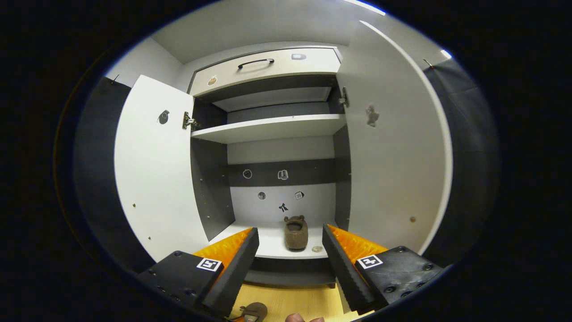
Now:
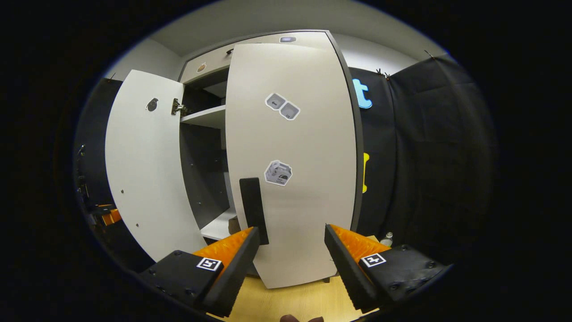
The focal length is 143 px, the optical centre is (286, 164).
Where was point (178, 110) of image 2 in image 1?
[189, 124]
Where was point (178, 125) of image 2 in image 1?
[189, 140]
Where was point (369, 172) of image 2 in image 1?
hidden
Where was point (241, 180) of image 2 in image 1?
moved
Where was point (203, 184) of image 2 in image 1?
[211, 198]
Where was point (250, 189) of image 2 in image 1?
moved
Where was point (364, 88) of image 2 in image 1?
hidden
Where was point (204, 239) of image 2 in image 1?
hidden
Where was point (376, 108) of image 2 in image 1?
hidden
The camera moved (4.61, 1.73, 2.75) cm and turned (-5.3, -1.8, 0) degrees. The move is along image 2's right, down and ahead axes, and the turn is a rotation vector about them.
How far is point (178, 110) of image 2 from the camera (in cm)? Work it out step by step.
Match in image 1: (189, 124)
Lens distortion: too large to triangulate
Depth ~ 32.7 cm
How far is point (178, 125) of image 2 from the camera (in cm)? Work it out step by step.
Match in image 1: (189, 140)
Lens distortion: too large to triangulate
Depth ~ 34.2 cm
